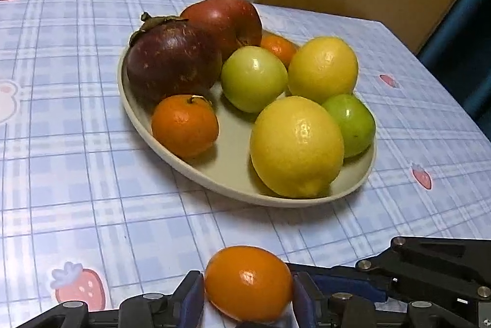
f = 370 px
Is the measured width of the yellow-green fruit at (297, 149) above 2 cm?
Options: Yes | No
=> Yes
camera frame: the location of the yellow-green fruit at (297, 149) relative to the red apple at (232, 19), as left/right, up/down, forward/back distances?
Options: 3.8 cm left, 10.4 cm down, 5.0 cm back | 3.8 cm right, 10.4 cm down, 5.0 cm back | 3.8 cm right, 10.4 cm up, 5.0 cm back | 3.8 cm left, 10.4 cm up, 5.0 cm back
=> 3.8 cm right, 10.4 cm down, 5.0 cm back
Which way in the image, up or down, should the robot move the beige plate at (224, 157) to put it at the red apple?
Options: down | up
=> up
